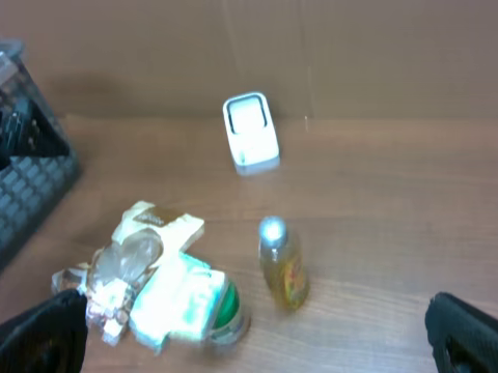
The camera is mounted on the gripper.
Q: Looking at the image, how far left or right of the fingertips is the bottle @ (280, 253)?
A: 1.4 centimetres right
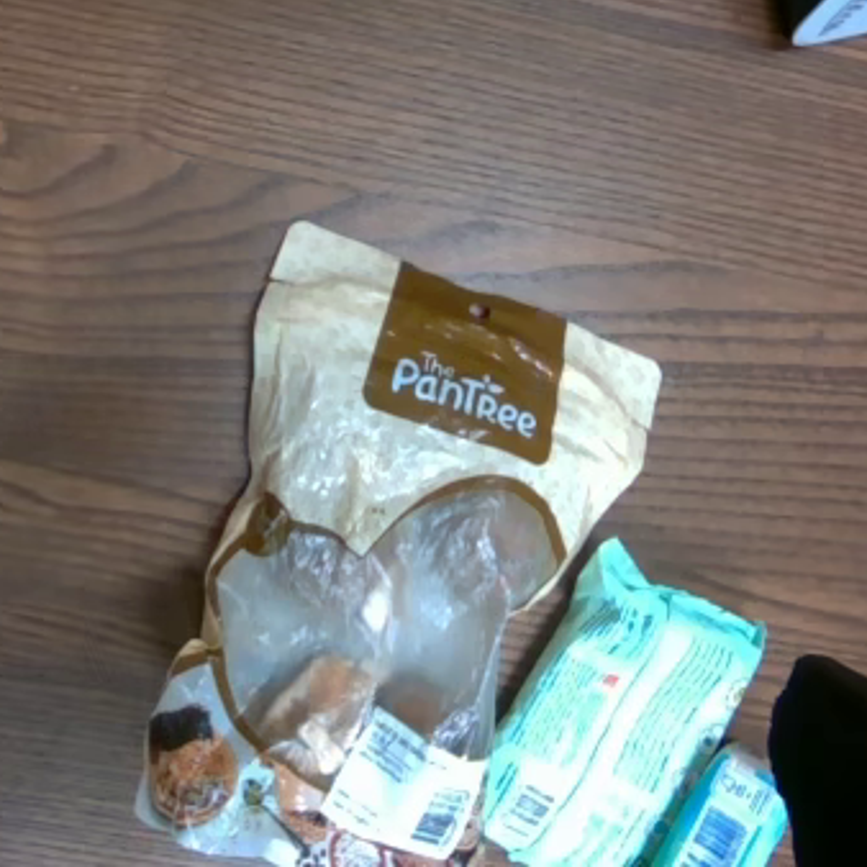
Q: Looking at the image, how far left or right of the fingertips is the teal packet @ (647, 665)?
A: 11.3 centimetres right
